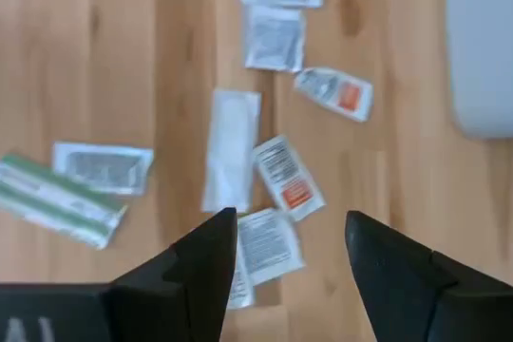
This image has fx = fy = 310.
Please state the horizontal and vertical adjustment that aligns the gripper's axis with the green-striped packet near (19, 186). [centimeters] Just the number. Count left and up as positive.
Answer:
+17.6, -2.1
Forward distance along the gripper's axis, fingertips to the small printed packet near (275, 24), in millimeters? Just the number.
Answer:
165
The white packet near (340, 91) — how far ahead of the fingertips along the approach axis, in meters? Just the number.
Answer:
0.153
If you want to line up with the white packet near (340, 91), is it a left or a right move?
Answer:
right
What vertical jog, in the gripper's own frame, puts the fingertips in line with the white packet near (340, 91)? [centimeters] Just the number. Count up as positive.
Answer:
+3.3
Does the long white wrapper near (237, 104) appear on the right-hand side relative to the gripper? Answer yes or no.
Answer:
No
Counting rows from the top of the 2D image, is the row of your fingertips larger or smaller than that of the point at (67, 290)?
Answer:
Smaller
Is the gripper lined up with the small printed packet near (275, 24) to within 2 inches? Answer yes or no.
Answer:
No
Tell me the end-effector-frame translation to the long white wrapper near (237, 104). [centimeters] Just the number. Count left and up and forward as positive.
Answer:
+3.5, +2.5, +13.5
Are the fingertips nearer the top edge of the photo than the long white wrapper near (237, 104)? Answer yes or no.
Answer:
No
